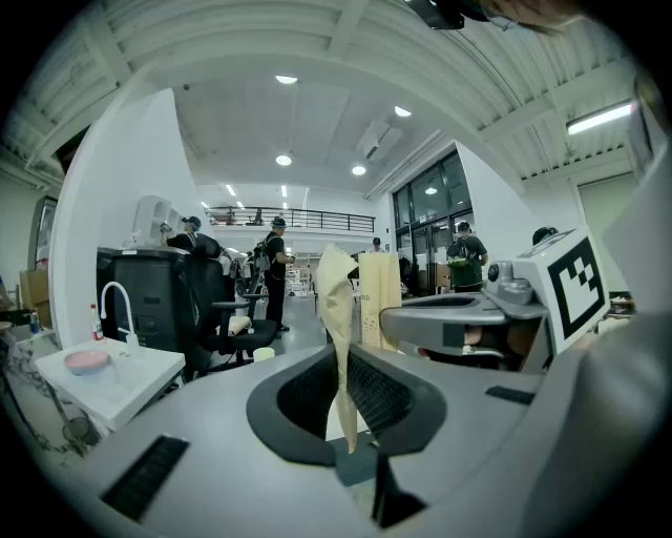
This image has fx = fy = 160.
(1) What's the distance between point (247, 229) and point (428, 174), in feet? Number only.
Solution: 23.1
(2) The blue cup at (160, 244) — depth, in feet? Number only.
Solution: not visible
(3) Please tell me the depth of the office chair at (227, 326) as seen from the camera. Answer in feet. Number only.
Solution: 2.7
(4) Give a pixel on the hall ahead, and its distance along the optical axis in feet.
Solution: (275, 263), 6.8 ft
